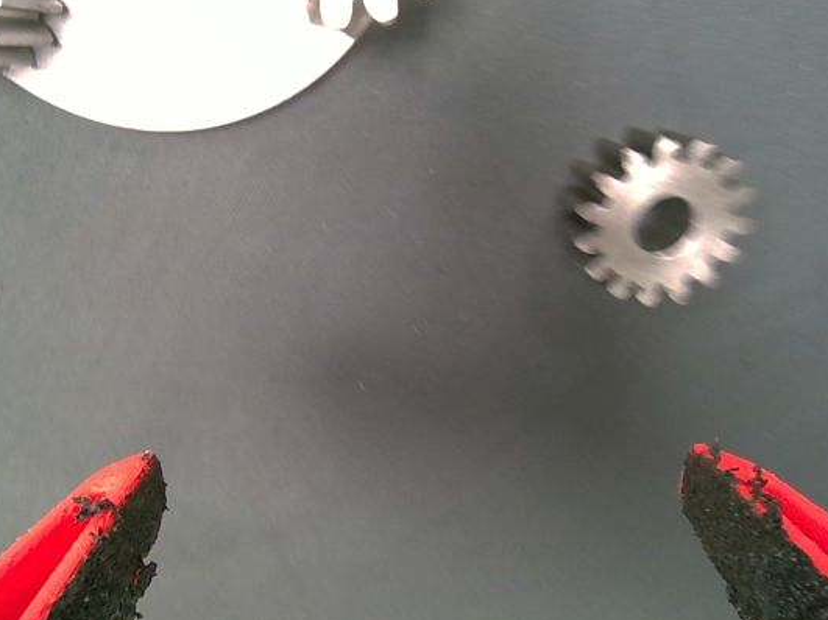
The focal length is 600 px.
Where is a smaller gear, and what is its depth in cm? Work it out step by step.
Pixel: (665, 223)
Edges: (622, 298), (704, 142)
Size in the image = √((704 − 622)² + (298 − 142)²) = 176 px
Physical size ≈ 4.2 cm
Distance = focal length × physical size ÷ size in the image = 600 × 4.2 ÷ 176 = 14.3 cm
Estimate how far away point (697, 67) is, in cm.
15.3
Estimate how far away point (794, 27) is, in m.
0.149
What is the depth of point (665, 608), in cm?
22.9
